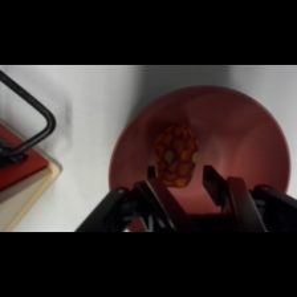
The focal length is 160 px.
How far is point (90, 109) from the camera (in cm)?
19.8
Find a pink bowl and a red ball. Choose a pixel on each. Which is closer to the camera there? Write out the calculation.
Pink bowl: at (239, 126), depth ≈ 17.9 cm
Red ball: at (177, 154), depth ≈ 15.2 cm
Depths: 15.2 < 17.9
Closer: red ball
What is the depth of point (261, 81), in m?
0.196
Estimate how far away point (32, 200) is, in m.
0.210
